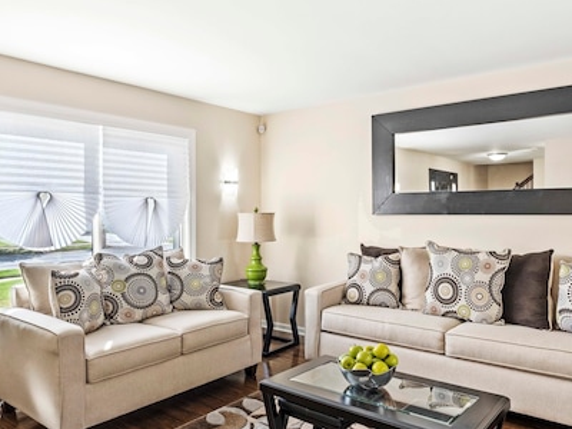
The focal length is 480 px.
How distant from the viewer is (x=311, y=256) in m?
4.89

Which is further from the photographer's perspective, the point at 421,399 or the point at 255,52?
the point at 255,52

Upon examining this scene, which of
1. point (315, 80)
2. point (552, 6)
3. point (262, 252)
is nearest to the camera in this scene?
point (552, 6)

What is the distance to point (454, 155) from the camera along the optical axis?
160 inches

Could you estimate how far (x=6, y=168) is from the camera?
3152 mm

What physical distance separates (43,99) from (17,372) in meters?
1.89

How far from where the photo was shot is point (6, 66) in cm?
313

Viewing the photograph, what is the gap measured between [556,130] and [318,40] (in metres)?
1.93

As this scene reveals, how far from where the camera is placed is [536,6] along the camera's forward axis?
2630 mm

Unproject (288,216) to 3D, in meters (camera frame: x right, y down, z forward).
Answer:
(0.01, 0.02, 5.05)

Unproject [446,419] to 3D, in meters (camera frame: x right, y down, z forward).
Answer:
(0.65, 0.84, 2.02)

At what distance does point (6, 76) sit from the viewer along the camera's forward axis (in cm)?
313

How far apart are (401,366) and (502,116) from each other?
6.79ft

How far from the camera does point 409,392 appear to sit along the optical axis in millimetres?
2313

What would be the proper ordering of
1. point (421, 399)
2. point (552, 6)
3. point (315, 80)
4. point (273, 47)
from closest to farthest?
1. point (421, 399)
2. point (552, 6)
3. point (273, 47)
4. point (315, 80)

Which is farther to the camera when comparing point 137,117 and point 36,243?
point 137,117

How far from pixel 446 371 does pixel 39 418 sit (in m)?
2.53

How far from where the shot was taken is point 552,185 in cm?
366

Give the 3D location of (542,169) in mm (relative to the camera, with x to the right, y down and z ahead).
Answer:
(1906, -338, 3699)

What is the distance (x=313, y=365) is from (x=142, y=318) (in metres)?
1.34

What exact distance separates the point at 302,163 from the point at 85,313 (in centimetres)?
274

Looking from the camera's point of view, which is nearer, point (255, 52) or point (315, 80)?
point (255, 52)

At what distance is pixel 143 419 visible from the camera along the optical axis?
296 cm
